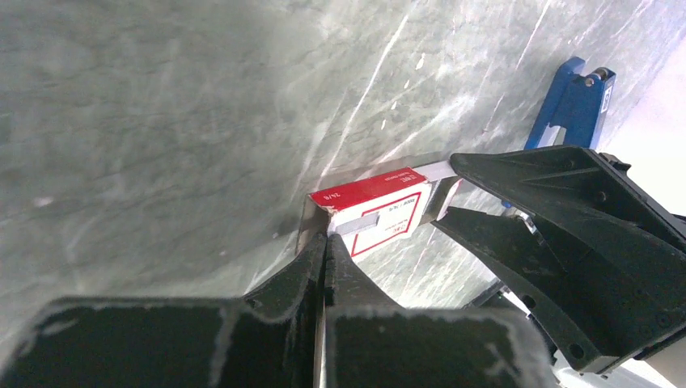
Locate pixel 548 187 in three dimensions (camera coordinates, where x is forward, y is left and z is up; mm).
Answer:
(195, -116, 5)

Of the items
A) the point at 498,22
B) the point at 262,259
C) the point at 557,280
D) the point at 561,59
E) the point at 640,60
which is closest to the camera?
the point at 262,259

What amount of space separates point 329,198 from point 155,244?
66 mm

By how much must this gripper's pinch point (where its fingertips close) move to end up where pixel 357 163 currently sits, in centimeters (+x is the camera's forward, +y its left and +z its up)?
(0.9, -1.3, 3.2)

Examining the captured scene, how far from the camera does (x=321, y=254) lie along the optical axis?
11.2cm

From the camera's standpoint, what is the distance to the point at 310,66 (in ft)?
0.37

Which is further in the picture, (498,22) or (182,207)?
(498,22)

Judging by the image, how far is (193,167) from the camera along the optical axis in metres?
0.10

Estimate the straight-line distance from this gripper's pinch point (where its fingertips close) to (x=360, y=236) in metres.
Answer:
0.02

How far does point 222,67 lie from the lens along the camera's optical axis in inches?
3.69

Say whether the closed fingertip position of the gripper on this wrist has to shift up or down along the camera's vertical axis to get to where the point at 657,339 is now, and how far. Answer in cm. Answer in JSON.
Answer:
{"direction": "down", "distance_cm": 4.9}

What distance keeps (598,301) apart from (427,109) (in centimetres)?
13.9

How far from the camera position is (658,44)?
467 mm

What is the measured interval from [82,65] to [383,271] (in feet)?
0.68

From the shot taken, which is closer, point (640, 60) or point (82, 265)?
point (82, 265)

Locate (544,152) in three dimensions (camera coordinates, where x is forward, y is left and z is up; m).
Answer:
(0.205, -0.120, 0.026)

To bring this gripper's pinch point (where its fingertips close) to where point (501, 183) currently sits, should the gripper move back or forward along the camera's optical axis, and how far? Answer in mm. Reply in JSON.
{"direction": "forward", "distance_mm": 43}

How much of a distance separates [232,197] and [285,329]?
0.09m

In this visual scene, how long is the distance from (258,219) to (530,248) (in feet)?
0.56

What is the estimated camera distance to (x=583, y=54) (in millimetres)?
285

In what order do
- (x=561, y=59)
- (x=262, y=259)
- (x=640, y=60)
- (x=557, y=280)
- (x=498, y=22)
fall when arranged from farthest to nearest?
(x=640, y=60) > (x=561, y=59) > (x=557, y=280) > (x=498, y=22) > (x=262, y=259)

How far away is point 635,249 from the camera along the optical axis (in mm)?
157

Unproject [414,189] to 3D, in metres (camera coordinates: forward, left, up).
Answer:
(0.171, -0.035, 0.003)

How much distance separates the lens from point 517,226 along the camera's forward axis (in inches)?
8.94

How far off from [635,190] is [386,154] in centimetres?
13.4

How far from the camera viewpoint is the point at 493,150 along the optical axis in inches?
10.46

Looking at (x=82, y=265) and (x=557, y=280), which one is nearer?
(x=82, y=265)
